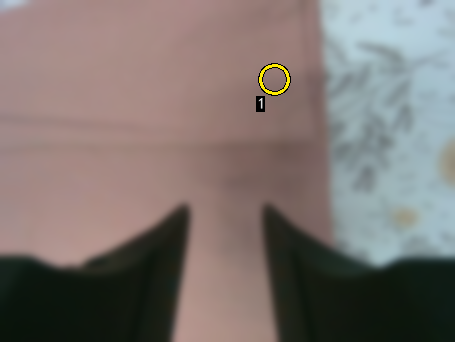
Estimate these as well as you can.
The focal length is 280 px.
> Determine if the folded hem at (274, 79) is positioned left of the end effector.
no
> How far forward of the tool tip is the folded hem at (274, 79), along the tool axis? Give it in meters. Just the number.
0.074
